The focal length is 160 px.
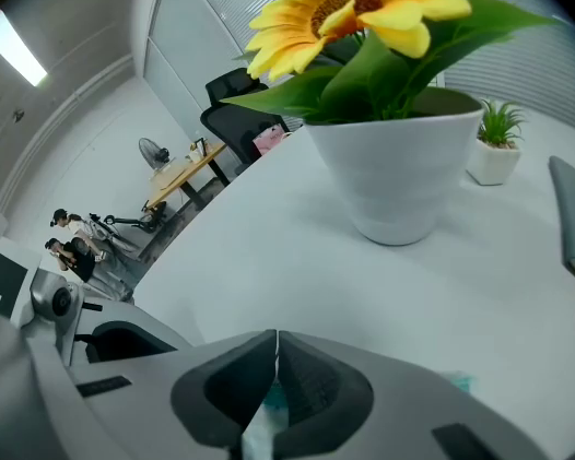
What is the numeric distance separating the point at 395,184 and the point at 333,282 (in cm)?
8.2

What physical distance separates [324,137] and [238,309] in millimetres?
151

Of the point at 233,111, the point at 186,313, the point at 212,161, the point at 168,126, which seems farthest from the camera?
the point at 168,126

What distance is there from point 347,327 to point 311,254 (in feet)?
0.234

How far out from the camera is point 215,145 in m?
1.301

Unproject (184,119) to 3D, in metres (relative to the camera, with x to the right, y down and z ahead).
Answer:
(-1.495, -1.679, 1.997)

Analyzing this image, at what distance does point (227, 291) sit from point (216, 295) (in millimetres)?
16

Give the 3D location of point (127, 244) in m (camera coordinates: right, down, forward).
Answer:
(-2.752, 0.172, 2.150)

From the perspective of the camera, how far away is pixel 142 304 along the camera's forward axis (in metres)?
0.223

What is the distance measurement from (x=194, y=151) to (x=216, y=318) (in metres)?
1.374

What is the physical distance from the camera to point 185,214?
8.601 ft

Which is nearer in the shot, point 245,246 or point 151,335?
point 151,335

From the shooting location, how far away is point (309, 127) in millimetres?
84

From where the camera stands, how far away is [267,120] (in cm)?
105.4

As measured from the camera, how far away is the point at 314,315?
111mm

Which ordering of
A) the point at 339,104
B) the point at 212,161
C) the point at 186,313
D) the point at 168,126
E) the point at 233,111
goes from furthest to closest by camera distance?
the point at 168,126 → the point at 212,161 → the point at 233,111 → the point at 186,313 → the point at 339,104

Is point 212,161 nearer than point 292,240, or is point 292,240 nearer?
point 292,240

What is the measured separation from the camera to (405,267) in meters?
0.106

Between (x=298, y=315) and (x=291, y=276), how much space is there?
0.036m

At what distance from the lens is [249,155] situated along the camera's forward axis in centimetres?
107.7

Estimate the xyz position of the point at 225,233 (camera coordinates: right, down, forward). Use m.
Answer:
(-0.093, 0.004, 0.241)

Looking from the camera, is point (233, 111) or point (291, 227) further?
point (233, 111)

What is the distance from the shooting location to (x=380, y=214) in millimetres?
99
